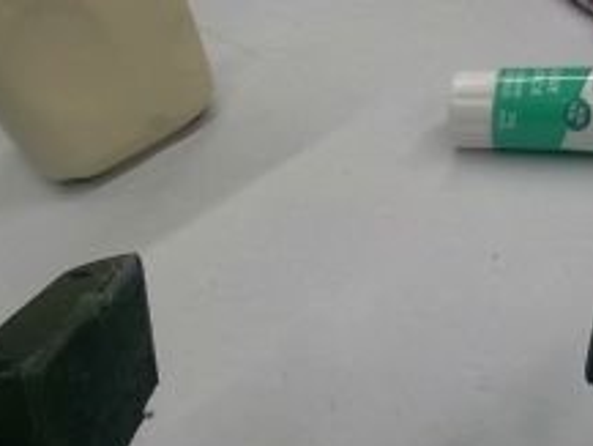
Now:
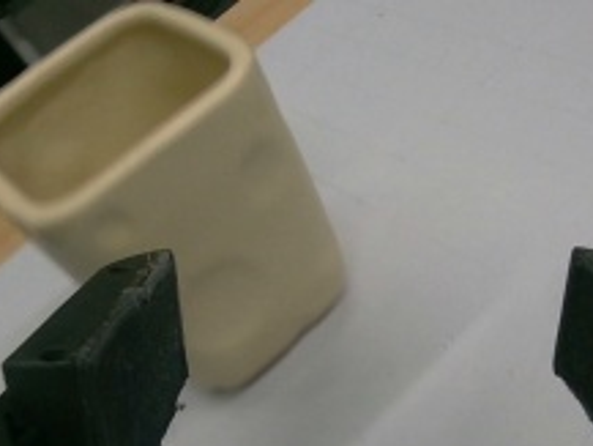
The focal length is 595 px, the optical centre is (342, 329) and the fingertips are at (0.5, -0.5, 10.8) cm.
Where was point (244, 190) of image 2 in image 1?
out of view
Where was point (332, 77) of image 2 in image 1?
out of view
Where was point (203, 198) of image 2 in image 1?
out of view
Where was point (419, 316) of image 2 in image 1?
[276, 132]
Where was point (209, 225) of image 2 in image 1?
out of view
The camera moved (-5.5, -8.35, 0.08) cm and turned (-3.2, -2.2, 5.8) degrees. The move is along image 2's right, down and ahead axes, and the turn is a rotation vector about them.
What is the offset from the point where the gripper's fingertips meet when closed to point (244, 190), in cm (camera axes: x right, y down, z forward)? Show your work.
Same point in image 1: out of view, so can't triangulate
Depth by eye ≈ 18.0 cm
Right of the camera = (x − centre x) × depth / focal length = (244 − 342) × 18.0 / 595 = -3.0 cm
Down from the camera = (y − centre y) × depth / focal length = (190 − 329) × 18.0 / 595 = -4.2 cm
Offset = (right, down, depth) − fingertips = (-3.0, -4.2, 18.0) − (0.5, -0.5, 10.8) = (-3.5, -3.7, 7.2) cm
Between the fingers? no
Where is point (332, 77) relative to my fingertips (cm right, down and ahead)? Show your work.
Same point in image 1: out of view, so can't triangulate
Depth by eye ≈ 33.3 cm
Right of the camera = (x − centre x) × depth / focal length = (332 − 342) × 33.3 / 595 = -0.6 cm
Down from the camera = (y − centre y) × depth / focal length = (77 − 329) × 33.3 / 595 = -14.1 cm
Offset = (right, down, depth) − fingertips = (-0.6, -14.1, 33.3) − (0.5, -0.5, 10.8) = (-1.1, -13.6, 22.5) cm
Between the fingers? no
